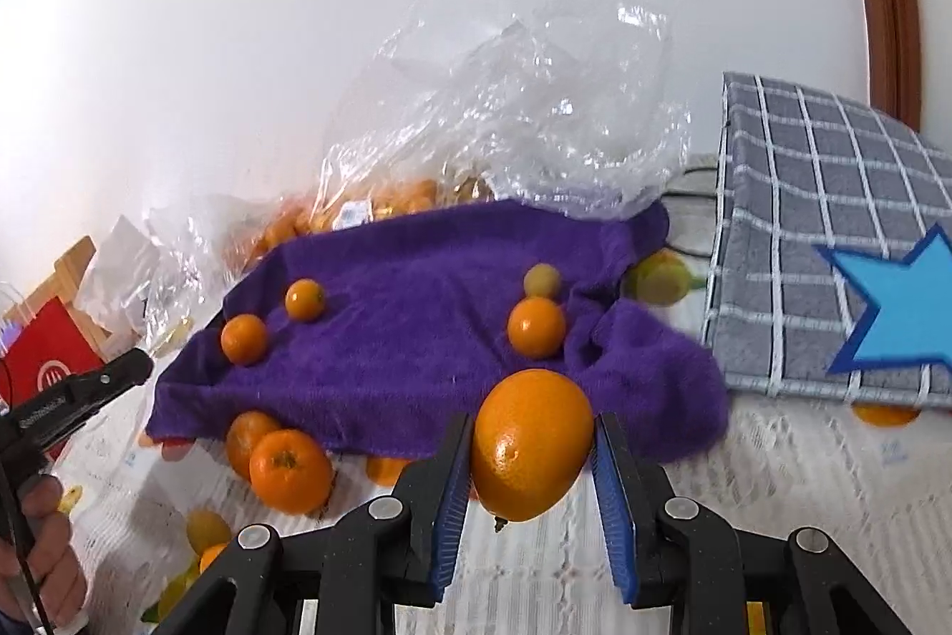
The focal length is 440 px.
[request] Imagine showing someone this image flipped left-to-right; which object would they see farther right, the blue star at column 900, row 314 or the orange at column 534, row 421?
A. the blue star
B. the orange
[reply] B.
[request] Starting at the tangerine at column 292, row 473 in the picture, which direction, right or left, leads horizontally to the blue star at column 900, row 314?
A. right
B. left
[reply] A.
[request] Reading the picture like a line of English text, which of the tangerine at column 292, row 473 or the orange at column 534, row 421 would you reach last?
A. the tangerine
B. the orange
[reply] B.
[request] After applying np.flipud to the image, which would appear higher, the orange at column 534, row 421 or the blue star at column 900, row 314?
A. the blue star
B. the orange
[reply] B.
